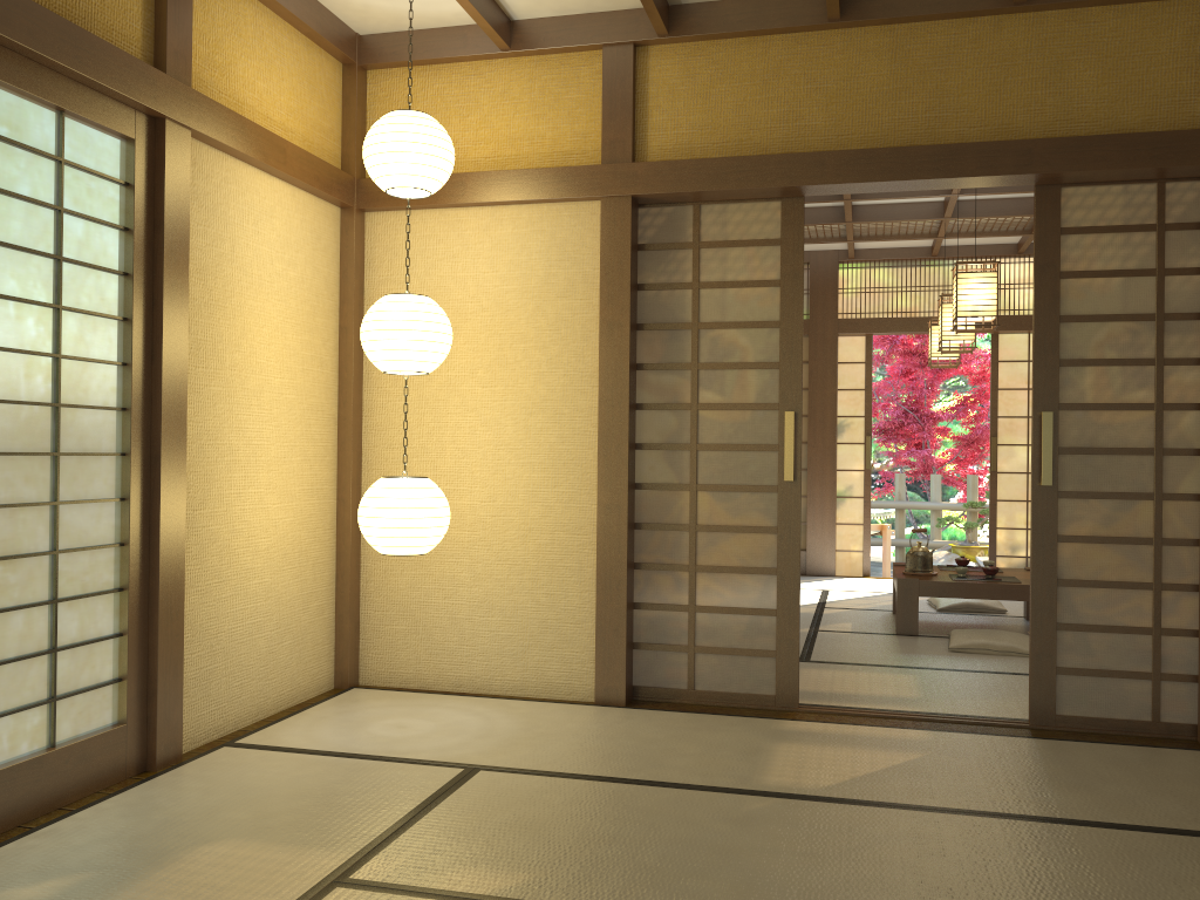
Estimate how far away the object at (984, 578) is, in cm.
650.8
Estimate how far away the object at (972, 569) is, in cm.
706.6
